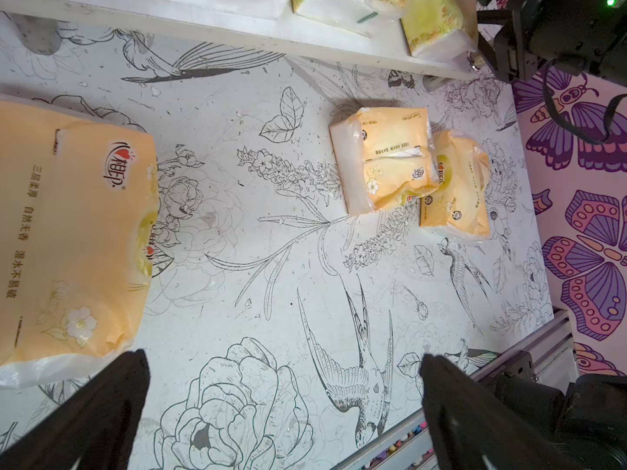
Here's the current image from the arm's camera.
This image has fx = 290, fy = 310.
Query: How far ahead of the fingertips is the pale yellow tissue pack at [17, 272], measured along the gripper's pointing direction, in inches? Reply in plain English.
Result: 2.0 inches or so.
Query: Side offset from my fingertips to the pale yellow tissue pack at [17, 272], in inches? Reply in plain English.
Result: Something like 5.2 inches to the left.
